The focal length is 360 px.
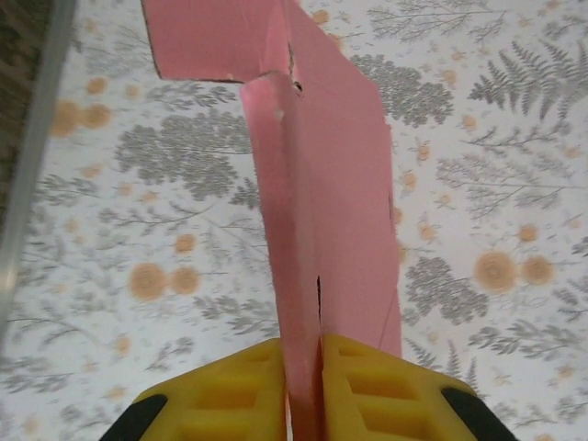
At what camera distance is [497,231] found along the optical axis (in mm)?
369

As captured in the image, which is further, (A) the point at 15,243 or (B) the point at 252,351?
(A) the point at 15,243

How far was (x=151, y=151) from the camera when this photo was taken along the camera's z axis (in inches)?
15.84

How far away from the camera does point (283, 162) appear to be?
0.064 meters

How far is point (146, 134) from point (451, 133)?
0.341 m

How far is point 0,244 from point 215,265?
24.3 cm

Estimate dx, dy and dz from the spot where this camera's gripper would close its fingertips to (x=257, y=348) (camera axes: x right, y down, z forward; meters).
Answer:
(-0.011, -0.004, -0.010)

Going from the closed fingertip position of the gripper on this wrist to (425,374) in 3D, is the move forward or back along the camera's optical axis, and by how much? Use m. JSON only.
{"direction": "back", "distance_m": 0.025}

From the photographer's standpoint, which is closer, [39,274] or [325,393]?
[325,393]

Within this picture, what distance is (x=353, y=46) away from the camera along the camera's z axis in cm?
41.5

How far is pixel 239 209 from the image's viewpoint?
0.385 metres

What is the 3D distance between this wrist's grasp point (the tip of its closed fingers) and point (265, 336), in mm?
281

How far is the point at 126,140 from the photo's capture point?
40.6 cm

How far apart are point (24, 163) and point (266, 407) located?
47.4 cm

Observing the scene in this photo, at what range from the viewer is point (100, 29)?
435mm

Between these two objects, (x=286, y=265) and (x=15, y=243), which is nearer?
(x=286, y=265)

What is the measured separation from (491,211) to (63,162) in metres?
0.474

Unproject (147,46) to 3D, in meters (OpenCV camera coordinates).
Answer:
(-0.181, -0.211, 0.428)

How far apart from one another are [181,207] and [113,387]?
19.5 cm

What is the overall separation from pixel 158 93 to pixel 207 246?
0.192 m

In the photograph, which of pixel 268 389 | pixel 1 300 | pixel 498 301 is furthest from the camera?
pixel 1 300

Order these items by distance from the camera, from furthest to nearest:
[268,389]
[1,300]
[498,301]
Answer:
[1,300] > [498,301] > [268,389]

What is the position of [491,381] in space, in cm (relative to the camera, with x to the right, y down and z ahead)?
(18.8, 15.5, 34.3)

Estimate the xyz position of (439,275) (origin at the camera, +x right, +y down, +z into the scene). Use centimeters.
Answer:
(14.5, 5.5, 36.4)

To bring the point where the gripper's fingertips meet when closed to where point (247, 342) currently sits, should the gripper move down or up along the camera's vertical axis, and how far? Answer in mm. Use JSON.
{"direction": "down", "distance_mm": 88}

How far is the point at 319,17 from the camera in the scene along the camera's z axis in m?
0.421

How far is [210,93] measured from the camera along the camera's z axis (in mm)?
412
